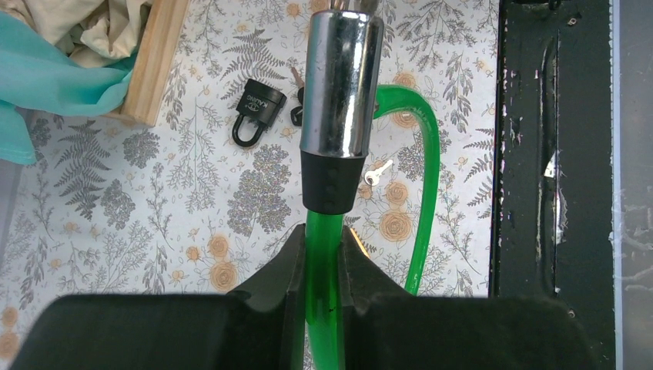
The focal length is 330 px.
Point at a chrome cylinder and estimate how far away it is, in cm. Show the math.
Pixel: (346, 38)
Opposite edges: (306, 81), (375, 88)
Size in pixels = √((375 - 306)² + (88 - 81)²) = 69 px
Real size ≈ 2.0 cm
Distance = focal length · real size / size in pixels = 330 · 2.0 / 69 = 9.6 cm
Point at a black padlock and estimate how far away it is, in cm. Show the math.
Pixel: (262, 102)
Opposite edges: (239, 145), (268, 86)
Size in pixels = √((268 - 239)² + (145 - 86)²) = 66 px
Real size ≈ 8.8 cm
Distance = focal length · real size / size in pixels = 330 · 8.8 / 66 = 44.0 cm
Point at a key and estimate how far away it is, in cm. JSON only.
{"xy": [373, 175], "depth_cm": 42.9}
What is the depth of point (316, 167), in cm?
10.0
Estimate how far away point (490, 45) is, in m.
0.425
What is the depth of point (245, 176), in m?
0.458
